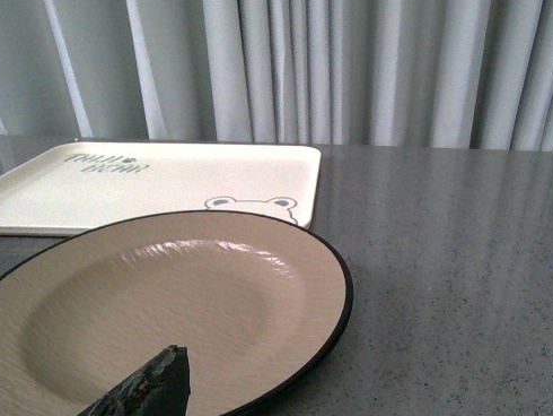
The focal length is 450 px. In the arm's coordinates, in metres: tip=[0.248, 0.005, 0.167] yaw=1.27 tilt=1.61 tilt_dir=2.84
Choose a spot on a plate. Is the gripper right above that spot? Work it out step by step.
Plate: pixel (133, 309)
Going straight down, the gripper lands: below the picture
Offset right in the picture: about -0.141 m
Offset up in the picture: about 0.176 m
Picture right, in the arm's axes = (cos(yaw), sin(yaw)) = (cos(1.27), sin(1.27)) = (0.296, 0.955)
Picture up, in the arm's axes = (-sin(yaw), cos(yaw)) = (-0.955, 0.296)
Move = offset right * picture right + offset up * picture up = -0.141 * (0.296, 0.955) + 0.176 * (-0.955, 0.296) = (-0.210, -0.083) m
Goal = tip + move = (0.248, 0.005) + (-0.210, -0.083) = (0.038, -0.078) m
Distance to move = sqrt((-0.210)^2 + (-0.083)^2) = 0.226 m
Lined up (within 0.02 m)? 0.226 >= 0.02, so no
